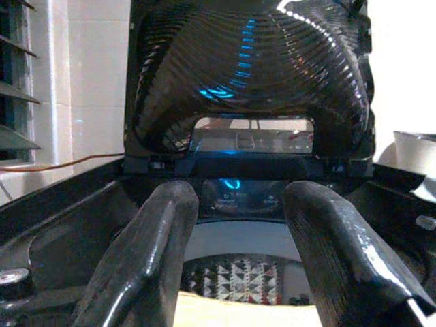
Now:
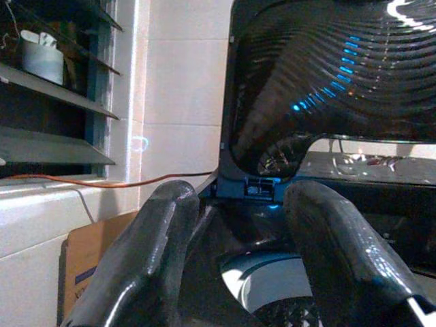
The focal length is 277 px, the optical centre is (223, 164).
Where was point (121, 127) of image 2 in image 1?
[44, 111]
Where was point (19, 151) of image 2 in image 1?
out of view
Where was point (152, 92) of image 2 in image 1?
[78, 74]
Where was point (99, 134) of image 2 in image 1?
[21, 119]
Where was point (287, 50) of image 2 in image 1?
[180, 37]
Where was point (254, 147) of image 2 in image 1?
[155, 127]
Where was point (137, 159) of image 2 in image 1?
[66, 142]
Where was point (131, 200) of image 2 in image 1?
hidden
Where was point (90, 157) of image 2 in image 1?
[13, 143]
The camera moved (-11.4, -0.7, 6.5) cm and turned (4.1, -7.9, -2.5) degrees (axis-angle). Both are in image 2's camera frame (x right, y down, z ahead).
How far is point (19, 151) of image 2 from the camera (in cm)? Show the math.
Same point in image 1: out of view, so can't triangulate
Depth by eye ≈ 57.5 cm
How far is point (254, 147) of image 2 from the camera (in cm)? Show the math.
Same point in image 1: (155, 127)
Lens distortion: small
Without the rotation = (155, 127) rotated by (-4.1, 7.9, 2.5) degrees = (196, 146)
Shift in x = 196 - 254 = -58 px
Pixels from centre = 196 - 223 = -27 px
Depth = (focal length × move right - pixels from centre × move ahead) / shift = (277 × (-11.4) - (-27) × 6.5) / (-58) = (-3157.8 - (-175.5)) / (-58) = -2982.3 / (-58) = 51.4 cm
